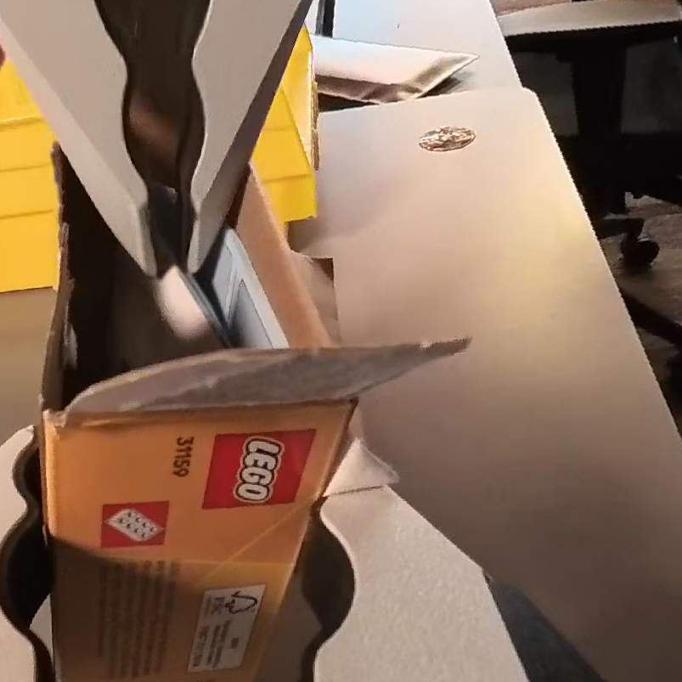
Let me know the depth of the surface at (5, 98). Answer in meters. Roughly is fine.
~0.54 meters

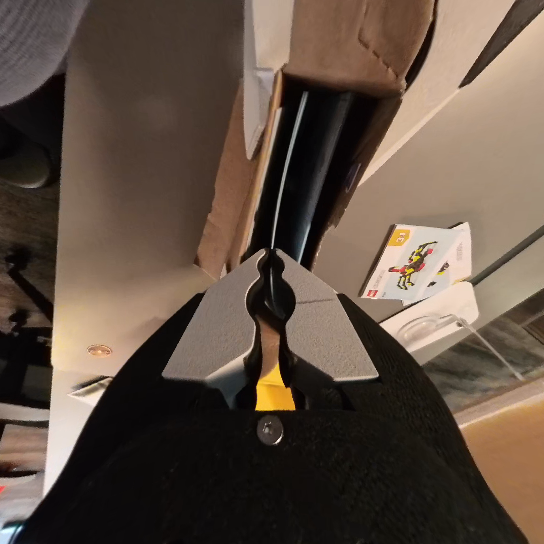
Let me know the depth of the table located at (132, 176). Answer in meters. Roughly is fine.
~0.23 meters

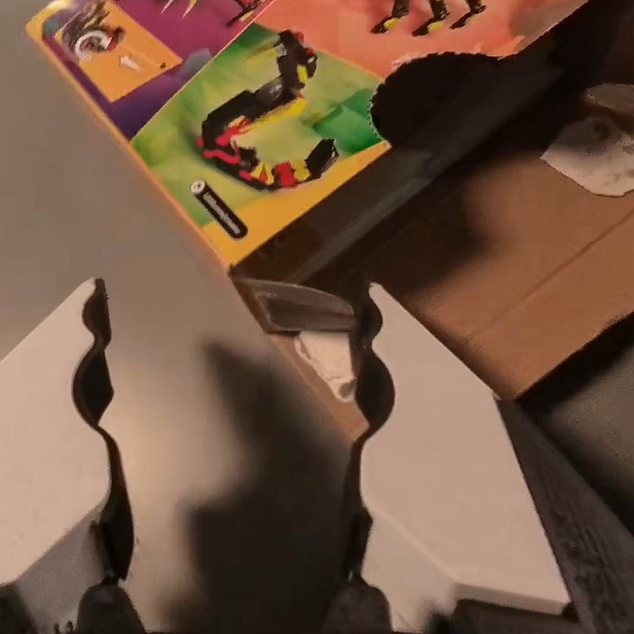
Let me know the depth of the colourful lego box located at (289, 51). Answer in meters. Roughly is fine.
~0.15 meters

